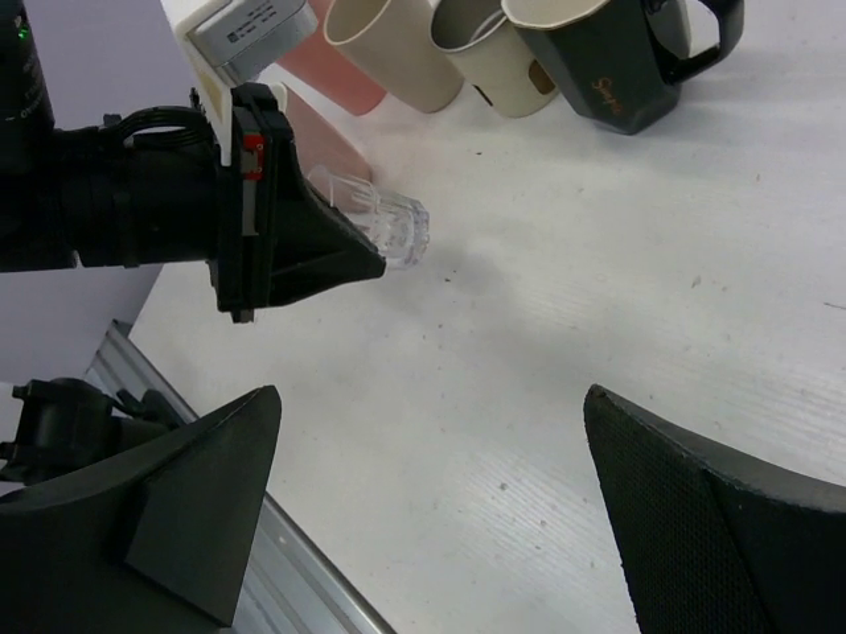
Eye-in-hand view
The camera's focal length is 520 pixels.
A person facing toward the camera: which side of the dark handled mug at x=615, y=56 is the tan cup at x=380, y=33 on for them, left or right?
right

Suppose the picture is rotated 180 degrees. Which side of the gripper would the dark handled mug at x=615, y=56 then be on, right or left?
left

